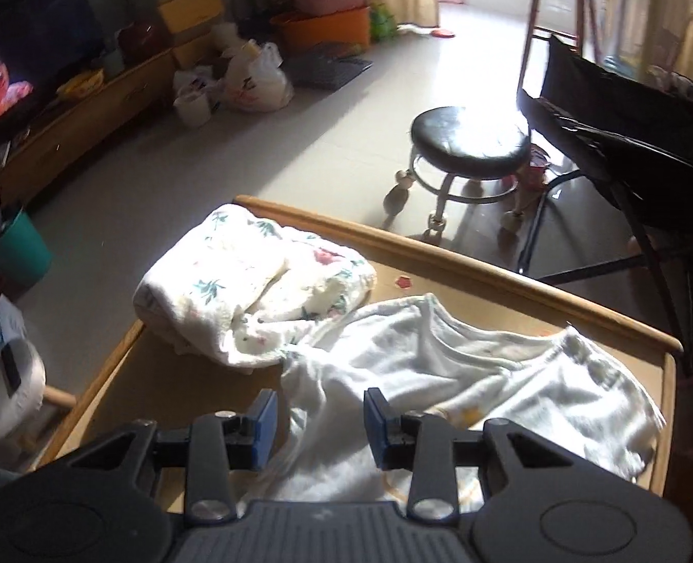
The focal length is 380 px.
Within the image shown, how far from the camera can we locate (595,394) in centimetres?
22.3

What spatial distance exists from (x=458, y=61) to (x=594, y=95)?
1.446 metres

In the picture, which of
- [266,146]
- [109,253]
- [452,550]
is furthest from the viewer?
[266,146]

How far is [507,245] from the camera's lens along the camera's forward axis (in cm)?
88.9

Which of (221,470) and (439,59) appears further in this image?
(439,59)

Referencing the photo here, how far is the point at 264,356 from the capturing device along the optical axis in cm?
25.3

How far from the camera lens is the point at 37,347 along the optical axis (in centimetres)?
91.2

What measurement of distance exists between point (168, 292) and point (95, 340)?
88.0 cm

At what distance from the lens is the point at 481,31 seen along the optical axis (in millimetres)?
1982

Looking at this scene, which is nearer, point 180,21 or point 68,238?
point 68,238

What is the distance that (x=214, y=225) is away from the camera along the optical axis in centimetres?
31.2

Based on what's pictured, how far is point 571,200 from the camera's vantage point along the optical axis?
3.168 ft

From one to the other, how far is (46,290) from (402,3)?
2616mm

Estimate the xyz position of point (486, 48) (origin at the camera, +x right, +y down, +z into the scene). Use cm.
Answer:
(79.6, -131.1, 175.3)

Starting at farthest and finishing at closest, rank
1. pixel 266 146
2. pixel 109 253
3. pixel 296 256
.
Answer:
1. pixel 266 146
2. pixel 109 253
3. pixel 296 256

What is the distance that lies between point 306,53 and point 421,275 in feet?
6.299

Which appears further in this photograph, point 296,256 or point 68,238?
point 68,238

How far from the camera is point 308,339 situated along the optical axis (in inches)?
10.26

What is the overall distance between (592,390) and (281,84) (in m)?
1.628

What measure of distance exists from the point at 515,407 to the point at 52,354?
1.205 m

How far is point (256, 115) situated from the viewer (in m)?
1.492

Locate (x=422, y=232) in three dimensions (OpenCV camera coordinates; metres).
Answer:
(0.193, -0.126, 0.953)

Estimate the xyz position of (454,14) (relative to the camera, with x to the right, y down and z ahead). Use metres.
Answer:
(0.839, -2.014, 2.267)
